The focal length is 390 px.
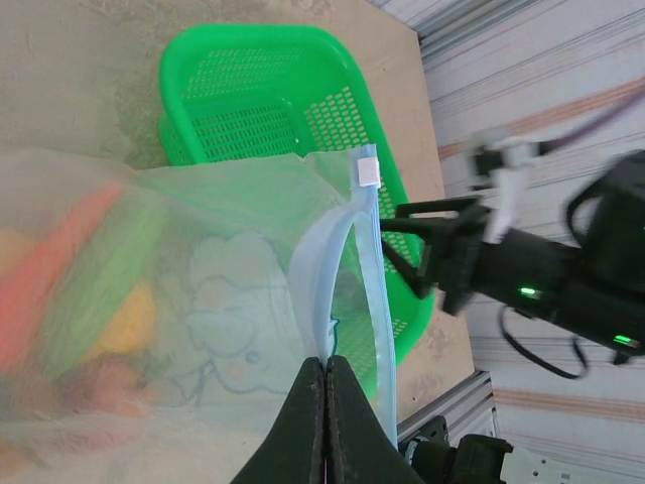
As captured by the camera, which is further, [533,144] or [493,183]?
[493,183]

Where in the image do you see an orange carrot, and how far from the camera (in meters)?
(50,277), 0.286 meters

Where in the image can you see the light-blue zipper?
[379, 282]

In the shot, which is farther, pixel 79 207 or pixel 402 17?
pixel 402 17

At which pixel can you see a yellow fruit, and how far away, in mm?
[133,321], 316 mm

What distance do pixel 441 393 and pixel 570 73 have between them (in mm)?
608

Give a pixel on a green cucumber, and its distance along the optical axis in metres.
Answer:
(101, 277), 0.304 metres

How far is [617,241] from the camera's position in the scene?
0.216 meters

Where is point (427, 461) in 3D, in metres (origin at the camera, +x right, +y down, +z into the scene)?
(0.151, 0.306, 0.538)

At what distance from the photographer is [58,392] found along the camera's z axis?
28.3 centimetres

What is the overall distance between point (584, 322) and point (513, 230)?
7.5 cm

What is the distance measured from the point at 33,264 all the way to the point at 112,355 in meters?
0.089

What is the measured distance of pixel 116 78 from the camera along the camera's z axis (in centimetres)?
36.1

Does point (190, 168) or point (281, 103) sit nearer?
point (190, 168)

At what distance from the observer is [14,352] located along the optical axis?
264mm

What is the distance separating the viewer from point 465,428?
2.307ft

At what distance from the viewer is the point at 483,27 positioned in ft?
2.577

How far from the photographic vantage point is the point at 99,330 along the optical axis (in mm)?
300

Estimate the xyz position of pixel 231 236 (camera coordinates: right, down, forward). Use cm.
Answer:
(-7.0, -0.2, 31.4)

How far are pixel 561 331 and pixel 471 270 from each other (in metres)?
0.569

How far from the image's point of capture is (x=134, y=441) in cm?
31.6
